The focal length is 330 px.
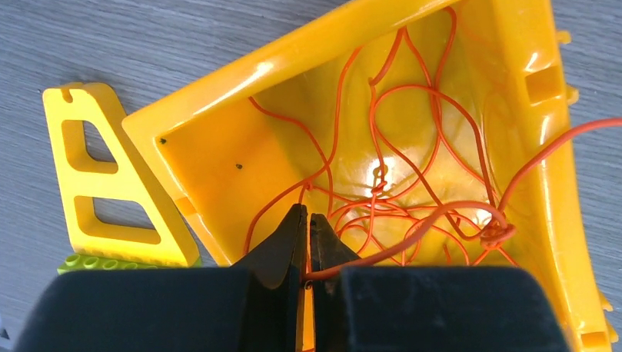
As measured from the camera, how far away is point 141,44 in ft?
0.576

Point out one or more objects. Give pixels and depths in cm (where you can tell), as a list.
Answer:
- yellow plastic bin [311, 49]: 9.1 cm
- thin orange cable [495, 231]

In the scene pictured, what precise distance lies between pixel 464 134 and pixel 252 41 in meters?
0.112

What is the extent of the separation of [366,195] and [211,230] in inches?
3.54

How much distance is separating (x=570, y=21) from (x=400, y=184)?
0.098 metres

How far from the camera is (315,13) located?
0.150 meters

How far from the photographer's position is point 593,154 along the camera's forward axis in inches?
5.96

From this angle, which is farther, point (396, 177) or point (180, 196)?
point (396, 177)

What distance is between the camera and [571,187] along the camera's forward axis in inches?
3.54

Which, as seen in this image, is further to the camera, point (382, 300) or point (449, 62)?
point (449, 62)

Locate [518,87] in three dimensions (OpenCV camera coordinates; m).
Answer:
(0.055, -0.023, 0.087)

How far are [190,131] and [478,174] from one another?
0.447ft

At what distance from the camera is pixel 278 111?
6.76 inches

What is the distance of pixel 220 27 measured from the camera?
162mm

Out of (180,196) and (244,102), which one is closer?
(180,196)

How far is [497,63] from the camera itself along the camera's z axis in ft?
0.315

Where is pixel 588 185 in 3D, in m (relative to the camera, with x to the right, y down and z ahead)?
(0.135, 0.005, 0.158)

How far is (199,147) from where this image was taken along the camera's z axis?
0.130 m
